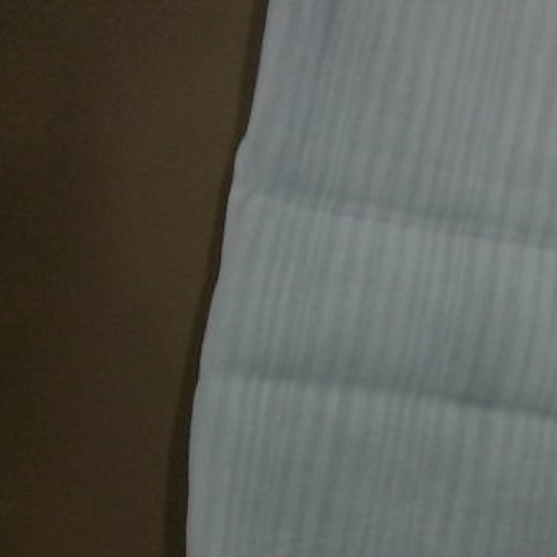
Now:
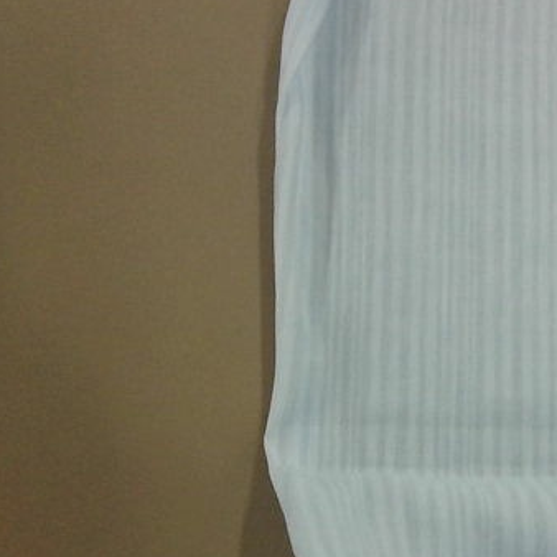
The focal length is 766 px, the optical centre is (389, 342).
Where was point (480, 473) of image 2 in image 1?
[481, 231]
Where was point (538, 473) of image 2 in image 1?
[547, 244]
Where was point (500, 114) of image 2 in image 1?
out of view
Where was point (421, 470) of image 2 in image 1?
[413, 213]
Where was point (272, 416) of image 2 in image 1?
[252, 117]
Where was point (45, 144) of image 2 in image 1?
out of view
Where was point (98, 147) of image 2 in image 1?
out of view
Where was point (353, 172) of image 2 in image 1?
out of view
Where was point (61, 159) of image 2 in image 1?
out of view
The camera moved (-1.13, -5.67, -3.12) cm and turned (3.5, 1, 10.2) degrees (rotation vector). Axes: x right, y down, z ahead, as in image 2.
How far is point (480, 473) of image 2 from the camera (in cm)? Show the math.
Same point in image 1: (481, 231)
Lens distortion: small
Without the rotation = (481, 231) rotated by (-3.5, -1, -10.2) degrees = (450, 265)
Parallax in y = 265 - 473 = -208 px
Pixels from centre = 265 - 342 = -77 px
Depth = (focal length * move down - pixels from centre * move ahead) / parallax = (766 * (-5.67) - (-77) * (-3.12)) / (-208) = (-4343.22 - 240.24) / (-208) = -4583.46 / (-208) = 22.0 cm
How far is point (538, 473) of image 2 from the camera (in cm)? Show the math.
Same point in image 1: (547, 244)
Lens distortion: small
Without the rotation = (547, 244) rotated by (-3.5, -1, -10.2) degrees = (517, 266)
Parallax in y = 266 - 473 = -207 px
Pixels from centre = 266 - 342 = -76 px
Depth = (focal length * move down - pixels from centre * move ahead) / parallax = (766 * (-5.67) - (-76) * (-3.12)) / (-207) = (-4343.22 - 237.12) / (-207) = -4580.34 / (-207) = 22.1 cm
